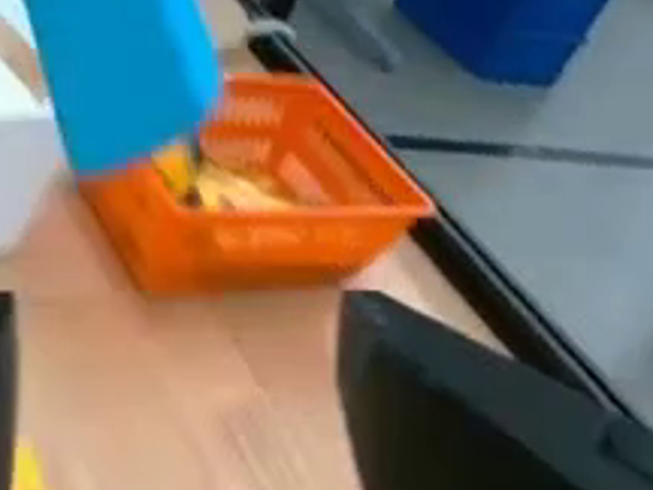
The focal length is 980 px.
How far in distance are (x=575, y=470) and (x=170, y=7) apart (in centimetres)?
8.2

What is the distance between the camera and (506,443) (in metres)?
0.08

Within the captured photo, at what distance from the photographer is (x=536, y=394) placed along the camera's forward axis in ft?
0.28

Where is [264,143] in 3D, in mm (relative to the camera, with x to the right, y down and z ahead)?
(-36, -56, 546)

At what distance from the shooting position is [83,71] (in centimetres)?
13.3

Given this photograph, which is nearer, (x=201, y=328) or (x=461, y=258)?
(x=201, y=328)

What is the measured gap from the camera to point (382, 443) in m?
0.10

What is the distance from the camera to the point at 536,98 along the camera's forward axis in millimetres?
3535

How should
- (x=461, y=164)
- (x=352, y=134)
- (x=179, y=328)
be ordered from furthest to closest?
(x=461, y=164)
(x=352, y=134)
(x=179, y=328)

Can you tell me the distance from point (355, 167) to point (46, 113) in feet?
0.67

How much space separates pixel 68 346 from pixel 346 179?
193 millimetres

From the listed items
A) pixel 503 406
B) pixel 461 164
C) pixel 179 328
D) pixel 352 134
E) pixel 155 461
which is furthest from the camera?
pixel 461 164

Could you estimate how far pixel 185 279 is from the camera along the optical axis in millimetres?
438

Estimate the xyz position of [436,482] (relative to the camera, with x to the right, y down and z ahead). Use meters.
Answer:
(0.009, 0.020, 0.090)

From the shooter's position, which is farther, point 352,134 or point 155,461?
point 352,134

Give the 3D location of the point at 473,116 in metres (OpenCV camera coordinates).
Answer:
(0.426, -0.400, 3.168)

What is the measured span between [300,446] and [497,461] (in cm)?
33.5

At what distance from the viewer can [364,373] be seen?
0.10 meters

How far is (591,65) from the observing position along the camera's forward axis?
160.80 inches

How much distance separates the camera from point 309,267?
1.565ft

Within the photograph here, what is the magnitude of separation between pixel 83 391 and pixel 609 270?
248.8cm

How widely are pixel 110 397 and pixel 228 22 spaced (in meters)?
0.32

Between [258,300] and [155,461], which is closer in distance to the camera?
[155,461]
